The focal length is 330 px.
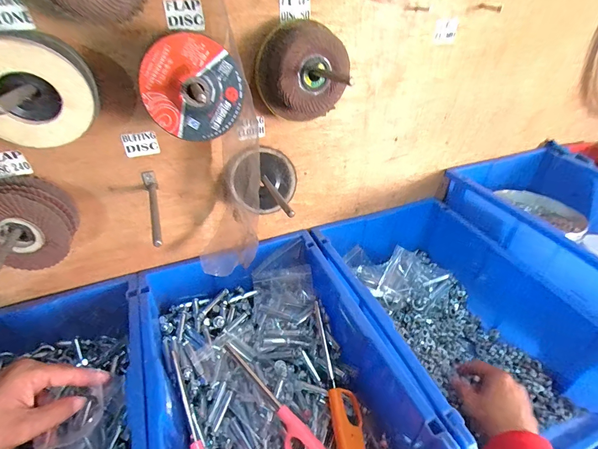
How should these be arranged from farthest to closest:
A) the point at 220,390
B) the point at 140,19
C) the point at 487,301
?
1. the point at 487,301
2. the point at 220,390
3. the point at 140,19

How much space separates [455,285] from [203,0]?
63.1 centimetres

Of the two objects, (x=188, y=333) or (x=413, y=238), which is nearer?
(x=188, y=333)

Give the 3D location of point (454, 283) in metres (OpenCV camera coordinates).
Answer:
(0.310, 0.118, 0.664)

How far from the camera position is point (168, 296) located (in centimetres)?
55.4

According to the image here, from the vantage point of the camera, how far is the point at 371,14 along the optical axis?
1.464 feet

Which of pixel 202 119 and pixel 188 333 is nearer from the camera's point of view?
pixel 202 119

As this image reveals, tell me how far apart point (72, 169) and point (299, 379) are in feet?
1.39

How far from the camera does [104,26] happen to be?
32.0cm

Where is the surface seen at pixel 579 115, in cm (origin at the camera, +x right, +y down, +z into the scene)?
(62.9, -24.4, 74.4)

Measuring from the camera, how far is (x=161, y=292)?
0.54 metres

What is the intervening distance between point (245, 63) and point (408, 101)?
28.1cm

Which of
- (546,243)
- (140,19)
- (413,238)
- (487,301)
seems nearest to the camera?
(140,19)

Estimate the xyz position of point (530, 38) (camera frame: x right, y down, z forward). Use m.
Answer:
(0.395, -0.316, 0.567)

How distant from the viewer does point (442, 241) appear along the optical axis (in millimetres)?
703

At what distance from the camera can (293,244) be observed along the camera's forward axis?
60.3cm

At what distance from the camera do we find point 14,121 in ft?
0.94

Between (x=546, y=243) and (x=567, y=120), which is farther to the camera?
(x=567, y=120)

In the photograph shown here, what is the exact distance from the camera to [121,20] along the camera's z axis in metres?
0.32

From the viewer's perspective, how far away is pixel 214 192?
50.2 centimetres

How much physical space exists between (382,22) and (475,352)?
0.56m

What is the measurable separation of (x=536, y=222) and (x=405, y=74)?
0.32m

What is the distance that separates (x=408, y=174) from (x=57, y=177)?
558 millimetres
